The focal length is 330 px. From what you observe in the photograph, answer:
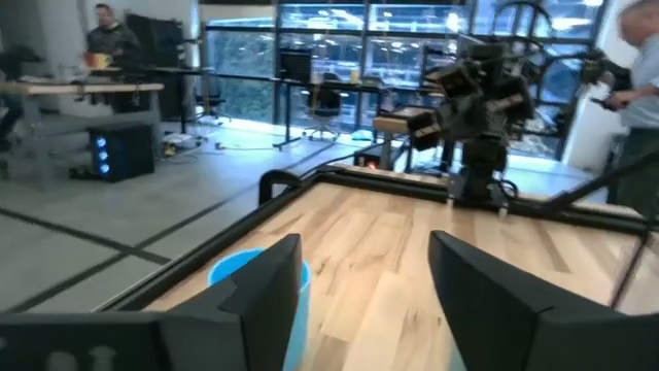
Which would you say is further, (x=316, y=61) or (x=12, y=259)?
(x=316, y=61)

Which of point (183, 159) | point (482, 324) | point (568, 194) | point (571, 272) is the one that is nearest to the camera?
point (482, 324)

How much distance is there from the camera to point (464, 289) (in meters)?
0.082

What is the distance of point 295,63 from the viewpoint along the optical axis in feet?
13.301

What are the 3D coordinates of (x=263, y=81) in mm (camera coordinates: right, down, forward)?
(-999, -1530, 4764)

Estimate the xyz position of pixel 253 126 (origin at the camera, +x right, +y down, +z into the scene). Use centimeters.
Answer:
(-120.3, -95.3, 507.5)

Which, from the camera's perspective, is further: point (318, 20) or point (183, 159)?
point (318, 20)

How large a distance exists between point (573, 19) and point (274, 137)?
402.4 cm

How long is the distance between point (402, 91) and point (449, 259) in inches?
162.67

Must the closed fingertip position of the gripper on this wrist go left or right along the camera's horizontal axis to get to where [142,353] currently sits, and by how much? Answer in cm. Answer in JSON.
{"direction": "left", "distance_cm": 3.1}

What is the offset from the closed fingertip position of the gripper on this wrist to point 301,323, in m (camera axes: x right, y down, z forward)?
(-0.037, 0.095, 0.173)

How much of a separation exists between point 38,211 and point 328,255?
9.329 feet

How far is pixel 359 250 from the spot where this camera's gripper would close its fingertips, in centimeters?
42.1

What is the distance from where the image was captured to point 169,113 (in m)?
4.491

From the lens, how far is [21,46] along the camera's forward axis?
2.759 meters

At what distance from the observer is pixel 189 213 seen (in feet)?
8.349

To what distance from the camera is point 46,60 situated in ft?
9.245

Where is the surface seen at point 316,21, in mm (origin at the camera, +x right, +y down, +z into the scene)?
(-216, -2222, 4400)

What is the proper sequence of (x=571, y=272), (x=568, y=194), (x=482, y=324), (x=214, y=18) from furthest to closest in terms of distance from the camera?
1. (x=214, y=18)
2. (x=568, y=194)
3. (x=571, y=272)
4. (x=482, y=324)

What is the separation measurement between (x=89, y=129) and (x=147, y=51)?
1175 millimetres

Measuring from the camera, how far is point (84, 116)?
3.086m

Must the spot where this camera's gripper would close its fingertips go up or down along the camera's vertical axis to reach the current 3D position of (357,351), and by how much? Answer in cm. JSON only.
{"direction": "down", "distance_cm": 14.3}

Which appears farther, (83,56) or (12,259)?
(83,56)

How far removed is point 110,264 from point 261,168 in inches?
80.79

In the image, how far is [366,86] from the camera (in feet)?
12.552

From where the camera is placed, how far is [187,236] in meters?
2.223
